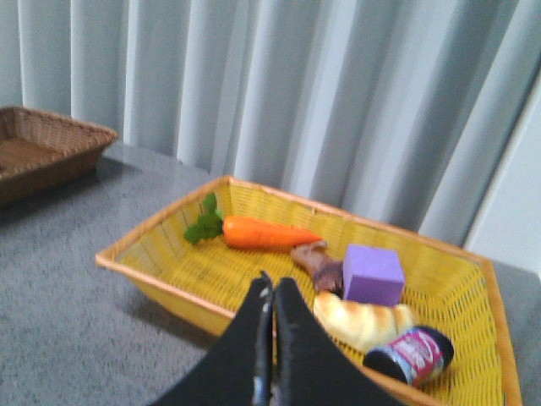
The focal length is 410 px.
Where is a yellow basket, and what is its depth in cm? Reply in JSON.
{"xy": [199, 282], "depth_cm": 48.9}
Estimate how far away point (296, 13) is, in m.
0.70
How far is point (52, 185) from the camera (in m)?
0.63
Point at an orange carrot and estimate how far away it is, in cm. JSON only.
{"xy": [243, 232], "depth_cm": 55.5}
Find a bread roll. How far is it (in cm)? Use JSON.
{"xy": [363, 326], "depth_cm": 42.2}
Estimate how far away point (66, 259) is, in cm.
49.8
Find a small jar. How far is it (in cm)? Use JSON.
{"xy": [414, 359], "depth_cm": 36.9}
